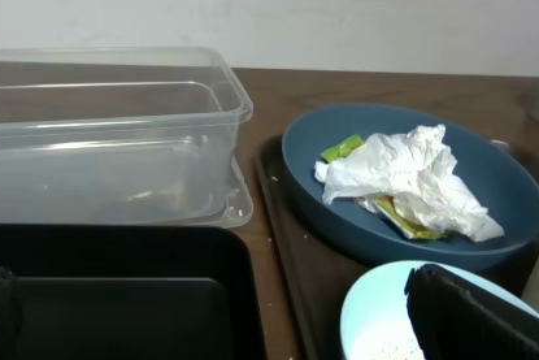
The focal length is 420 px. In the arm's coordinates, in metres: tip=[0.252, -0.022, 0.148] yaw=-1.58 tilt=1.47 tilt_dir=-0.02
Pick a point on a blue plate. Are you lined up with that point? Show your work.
Blue plate: pixel (504, 189)
Spot straight below the gripper: below the picture
Error right in the picture: about 0.245 m
Error up in the picture: about 0.202 m
Picture right, in the arm's axes = (cos(yaw), sin(yaw)) = (cos(-1.58), sin(-1.58)) = (-0.009, -1.000)
Picture up, in the arm's axes = (-sin(yaw), cos(yaw)) = (1.000, -0.009)
Move = error right * picture right + error up * picture up = 0.245 * (-0.009, -1.000) + 0.202 * (1.000, -0.009) = (0.200, -0.247) m
Target = tip + move = (0.252, -0.022) + (0.200, -0.247) = (0.452, -0.269) m
Length of the move = sqrt(0.200^2 + (-0.247)^2) = 0.318 m
Lined up (within 0.02 m)? 0.318 >= 0.02, so no
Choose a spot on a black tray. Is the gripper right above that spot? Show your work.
Black tray: pixel (140, 306)
Spot straight below the gripper: below the picture
Error right in the picture: about -0.032 m
Error up in the picture: about 0.110 m
Picture right, in the arm's axes = (cos(yaw), sin(yaw)) = (cos(-1.58), sin(-1.58)) = (-0.009, -1.000)
Picture up, in the arm's axes = (-sin(yaw), cos(yaw)) = (1.000, -0.009)
Move = error right * picture right + error up * picture up = -0.032 * (-0.009, -1.000) + 0.110 * (1.000, -0.009) = (0.110, 0.031) m
Target = tip + move = (0.252, -0.022) + (0.110, 0.031) = (0.362, 0.009) m
Length of the move = sqrt(0.110^2 + 0.031^2) = 0.114 m
Lined up (within 0.02 m)? 0.114 >= 0.02, so no
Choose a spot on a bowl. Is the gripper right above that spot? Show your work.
Bowl: pixel (374, 322)
Spot straight below the gripper: below the picture
Error right in the picture: about 0.108 m
Error up in the picture: about 0.090 m
Picture right, in the arm's axes = (cos(yaw), sin(yaw)) = (cos(-1.58), sin(-1.58)) = (-0.009, -1.000)
Picture up, in the arm's axes = (-sin(yaw), cos(yaw)) = (1.000, -0.009)
Move = error right * picture right + error up * picture up = 0.108 * (-0.009, -1.000) + 0.090 * (1.000, -0.009) = (0.089, -0.109) m
Target = tip + move = (0.252, -0.022) + (0.089, -0.109) = (0.341, -0.131) m
Length of the move = sqrt(0.089^2 + (-0.109)^2) = 0.141 m
Lined up (within 0.02 m)? 0.141 >= 0.02, so no
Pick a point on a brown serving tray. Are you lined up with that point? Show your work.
Brown serving tray: pixel (322, 270)
Spot straight below the gripper: below the picture
Error right in the picture: about 0.094 m
Error up in the picture: about 0.145 m
Picture right, in the arm's axes = (cos(yaw), sin(yaw)) = (cos(-1.58), sin(-1.58)) = (-0.009, -1.000)
Picture up, in the arm's axes = (-sin(yaw), cos(yaw)) = (1.000, -0.009)
Move = error right * picture right + error up * picture up = 0.094 * (-0.009, -1.000) + 0.145 * (1.000, -0.009) = (0.144, -0.095) m
Target = tip + move = (0.252, -0.022) + (0.144, -0.095) = (0.396, -0.117) m
Length of the move = sqrt(0.144^2 + (-0.095)^2) = 0.173 m
Lined up (within 0.02 m)? 0.173 >= 0.02, so no
